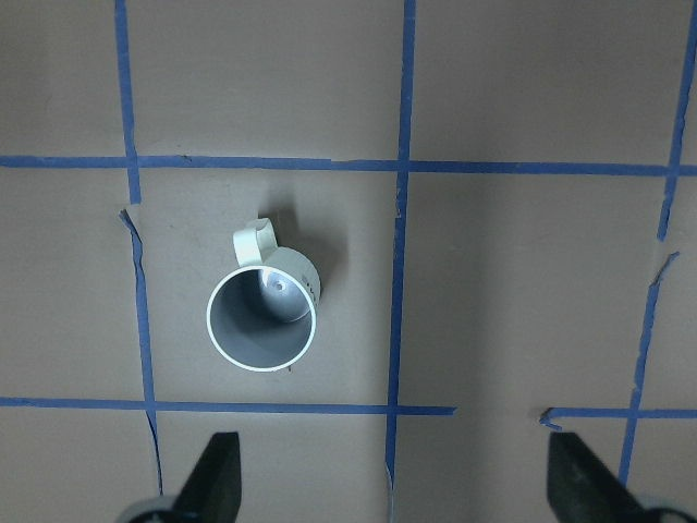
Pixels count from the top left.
- If I'm looking through this camera, how far away is the spot at (494, 173) in cm? Answer in JSON.
- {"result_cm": 44.3}
- Say which is more distant from the camera: the spot at (369, 24) or the spot at (614, 333). Answer in JSON.
- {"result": "spot at (614, 333)"}
- Is the spot at (222, 474) at less than 5 cm from the camera? Answer in JSON.
- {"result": false}
- Please report the distance between the lens and the spot at (221, 356). (in cm) Answer in JSON.
- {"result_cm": 48.4}
